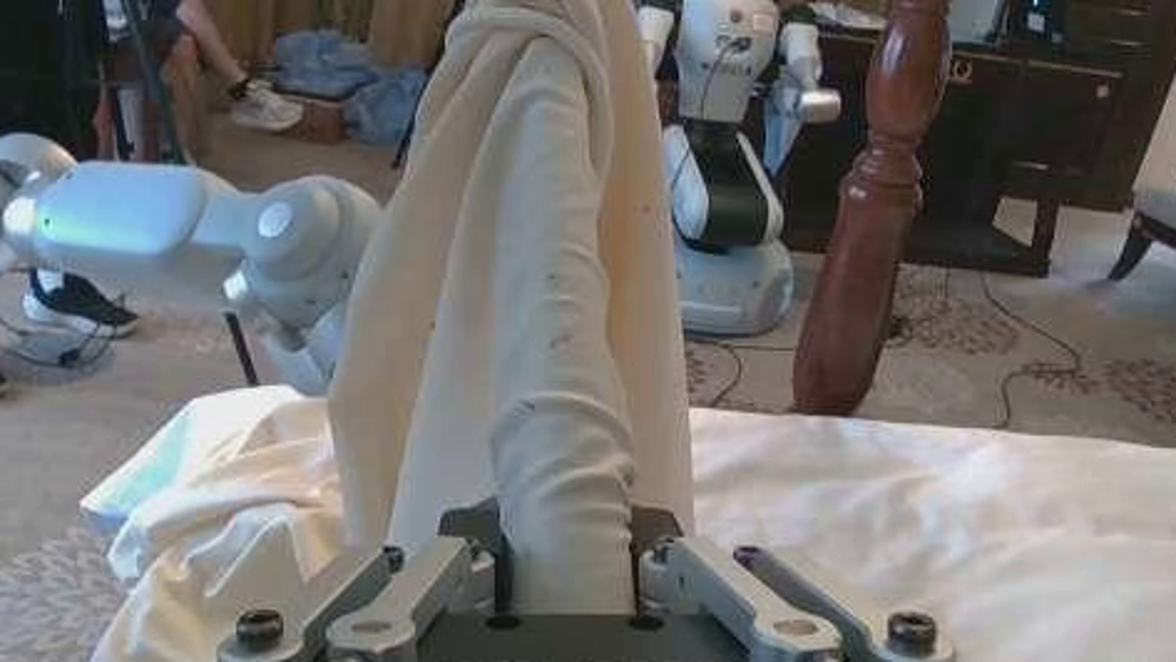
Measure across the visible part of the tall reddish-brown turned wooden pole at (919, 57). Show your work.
Real size ≈ 7.2 cm
Opposite edges: (878, 48), (945, 64)
Size in pixels = √((945 - 878)² + (64 - 48)²) = 69 px
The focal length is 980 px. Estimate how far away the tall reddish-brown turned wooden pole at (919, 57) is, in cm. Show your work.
Depth = focal length · real size / size in pixels = 980 · 7.2 / 69 = 102.3 cm
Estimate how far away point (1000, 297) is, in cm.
349.3
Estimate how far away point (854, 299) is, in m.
1.114
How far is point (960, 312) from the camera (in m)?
3.279
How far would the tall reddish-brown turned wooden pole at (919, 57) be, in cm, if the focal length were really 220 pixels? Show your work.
Depth = focal length · real size / size in pixels = 220 · 7.2 / 69 = 23.0 cm
